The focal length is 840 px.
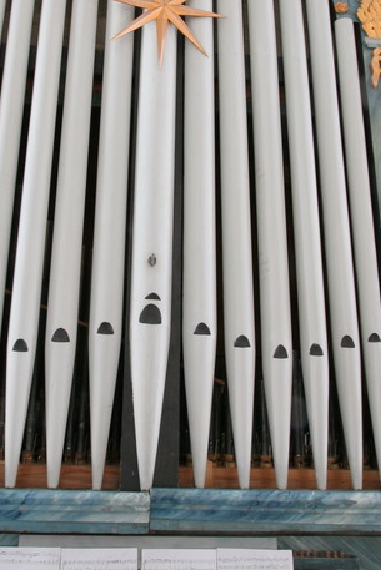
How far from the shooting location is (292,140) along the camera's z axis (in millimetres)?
4102

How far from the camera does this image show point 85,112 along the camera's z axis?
3.96 meters

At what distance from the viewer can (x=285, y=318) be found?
3.76 metres

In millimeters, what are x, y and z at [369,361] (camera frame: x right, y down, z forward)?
(786, 328, 3836)

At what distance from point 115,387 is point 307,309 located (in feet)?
3.01

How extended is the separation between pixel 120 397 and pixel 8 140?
50.7 inches

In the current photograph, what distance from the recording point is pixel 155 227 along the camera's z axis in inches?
149

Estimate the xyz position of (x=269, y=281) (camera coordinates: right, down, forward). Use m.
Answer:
(0.35, -0.02, 3.81)

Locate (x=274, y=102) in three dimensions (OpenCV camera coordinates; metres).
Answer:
(0.41, -0.90, 4.13)

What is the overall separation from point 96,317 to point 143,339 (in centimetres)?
22

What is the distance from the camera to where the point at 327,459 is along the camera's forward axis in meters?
3.79

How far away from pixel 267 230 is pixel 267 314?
40 cm

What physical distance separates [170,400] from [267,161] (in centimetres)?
121

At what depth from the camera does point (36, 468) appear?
3.64m

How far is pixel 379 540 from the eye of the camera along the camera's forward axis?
363cm

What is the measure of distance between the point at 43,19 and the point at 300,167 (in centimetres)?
149

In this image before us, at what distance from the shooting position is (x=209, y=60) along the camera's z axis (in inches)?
164

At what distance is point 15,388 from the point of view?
11.5ft
